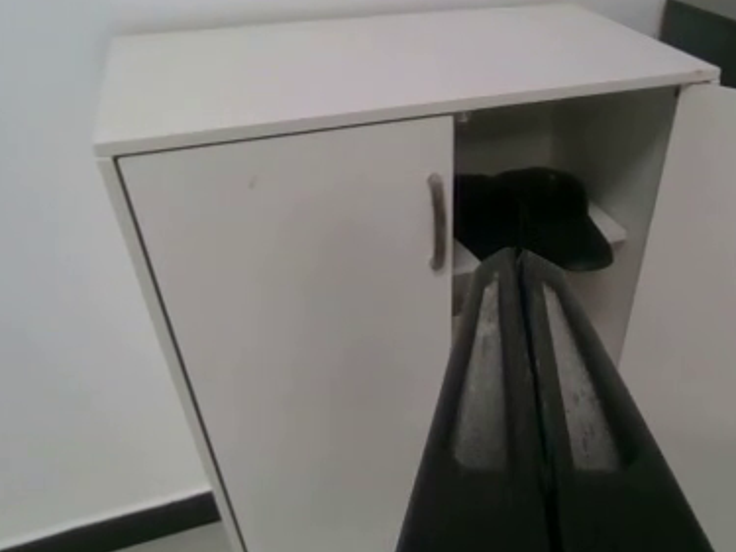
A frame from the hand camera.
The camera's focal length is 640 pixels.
**camera to the spot at pixel [240, 370] distance pls**
21.6 in

**Is the spot at pixel [6, 531] nearer than 50 in to the camera or not? (Y/N)**
Y

**From the camera's point of view, which is nearer: the spot at pixel [383, 344] or the spot at pixel [699, 488]?**
the spot at pixel [383, 344]

**Depth reading at the spot at pixel [383, 152]?**
18.8 in

**In this picture, how far from the camera is the spot at pixel [52, 73]?**
26.1 in

**From the camera, how far is the spot at pixel [148, 539]?**
40.4 in

**how far apart the spot at pixel [6, 531] and the spot at pixel [699, 488]**
36.8 in

